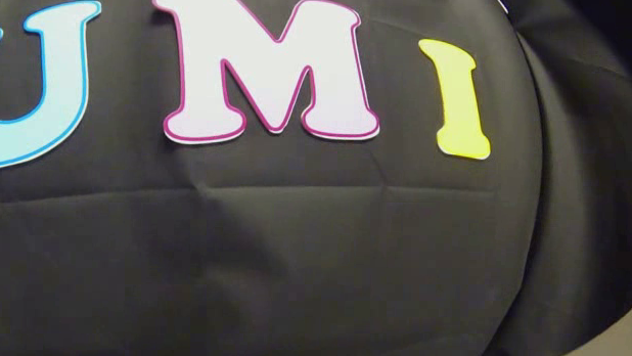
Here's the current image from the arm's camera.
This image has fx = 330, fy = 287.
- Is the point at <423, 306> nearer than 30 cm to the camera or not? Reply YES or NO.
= NO.
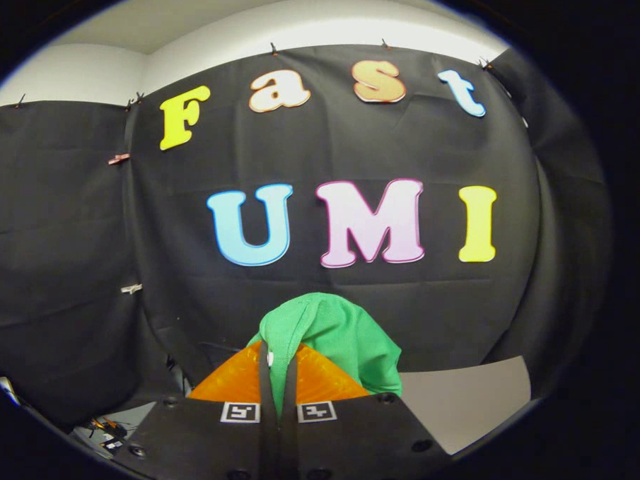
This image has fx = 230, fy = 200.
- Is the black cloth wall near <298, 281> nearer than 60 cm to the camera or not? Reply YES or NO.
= NO.
